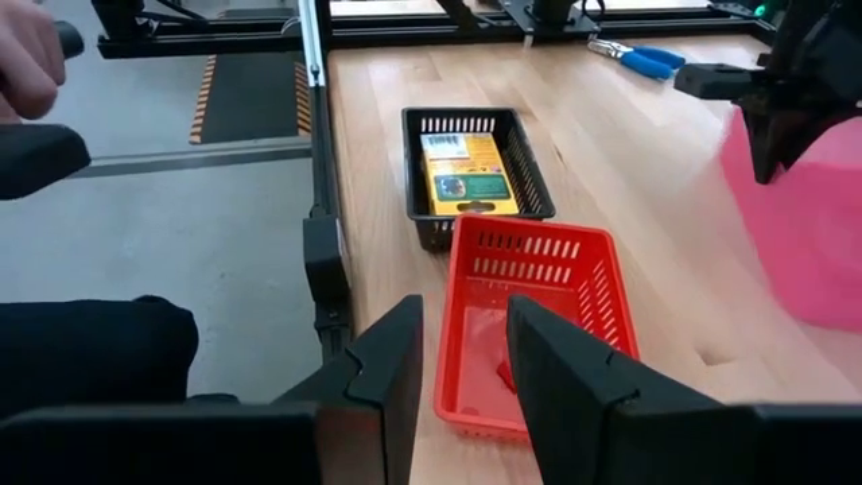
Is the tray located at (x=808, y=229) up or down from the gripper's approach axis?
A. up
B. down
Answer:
B.
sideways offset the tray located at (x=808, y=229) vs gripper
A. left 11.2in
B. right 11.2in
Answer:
B.
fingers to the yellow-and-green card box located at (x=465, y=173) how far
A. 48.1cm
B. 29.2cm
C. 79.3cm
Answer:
B.
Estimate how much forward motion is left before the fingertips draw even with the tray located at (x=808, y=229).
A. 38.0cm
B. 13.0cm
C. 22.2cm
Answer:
C.
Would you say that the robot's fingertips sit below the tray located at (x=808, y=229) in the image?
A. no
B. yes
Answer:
B.
